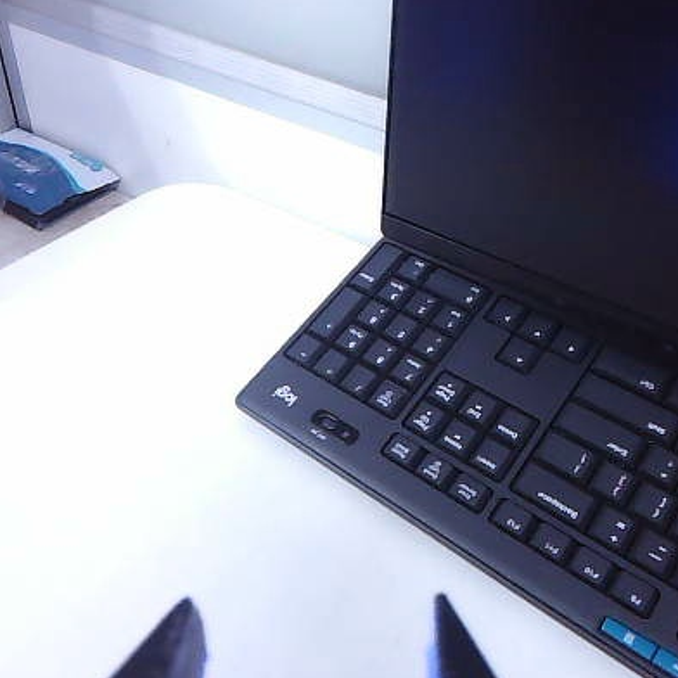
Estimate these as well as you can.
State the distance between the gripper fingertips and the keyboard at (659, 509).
about 29.5 cm
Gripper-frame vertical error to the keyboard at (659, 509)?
18.6 cm down
